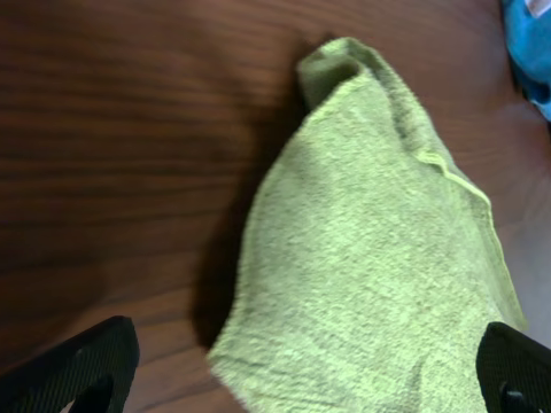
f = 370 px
how much to nudge the hand left or right for the cloth seen at (548,49)
In centimeters, please. Use a full sentence.
Measured sideways from the fingers, the position of the cloth seen at (548,49) is 24.3 centimetres to the right.
Along the direction of approach, how far does the cloth seen at (548,49) lie ahead of the tips? In centimeters, please. Use a full sentence.
The gripper's remaining advance to be level with the cloth seen at (548,49) is 33.0 centimetres.
To aim straight at the cloth seen at (548,49), how far up or down in the gripper frame should the gripper travel? In centimeters, please. Use a full sentence.
According to the wrist camera, the cloth seen at (548,49) sits relative to the claw's center line at 5.1 centimetres up.
